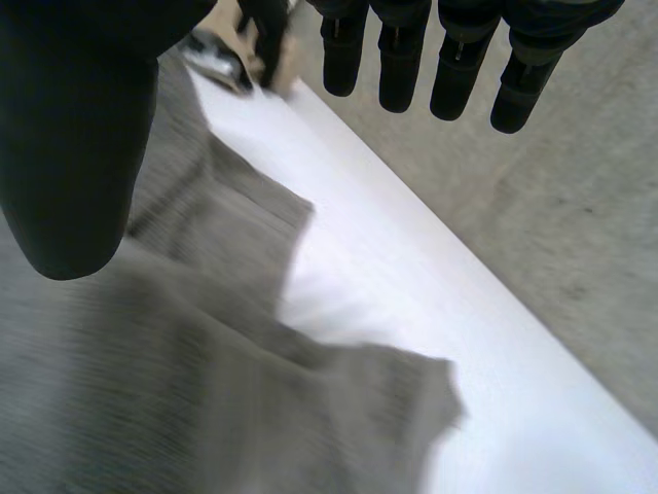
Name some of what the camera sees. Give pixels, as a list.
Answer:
- towel (155, 341)

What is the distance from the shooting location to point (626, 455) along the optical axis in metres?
0.473

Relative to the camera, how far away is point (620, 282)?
0.572 meters

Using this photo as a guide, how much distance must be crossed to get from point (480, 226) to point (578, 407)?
30.2 centimetres

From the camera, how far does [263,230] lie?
0.374 metres

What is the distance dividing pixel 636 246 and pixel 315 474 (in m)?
0.563

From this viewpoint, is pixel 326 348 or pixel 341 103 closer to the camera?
pixel 326 348

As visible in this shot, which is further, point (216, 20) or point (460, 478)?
point (216, 20)

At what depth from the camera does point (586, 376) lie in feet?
1.935

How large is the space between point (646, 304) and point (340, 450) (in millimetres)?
536

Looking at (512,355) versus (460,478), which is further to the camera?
(512,355)

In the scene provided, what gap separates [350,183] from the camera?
588mm

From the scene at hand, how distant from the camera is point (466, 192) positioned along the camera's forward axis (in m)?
0.694

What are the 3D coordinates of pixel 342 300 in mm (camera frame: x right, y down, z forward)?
(16, 51, 369)

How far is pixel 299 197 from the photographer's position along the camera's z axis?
1.523 feet

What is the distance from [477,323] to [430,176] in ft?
1.052

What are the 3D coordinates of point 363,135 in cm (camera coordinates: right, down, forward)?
(7.6, -21.5, 80.6)

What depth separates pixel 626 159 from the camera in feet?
1.825
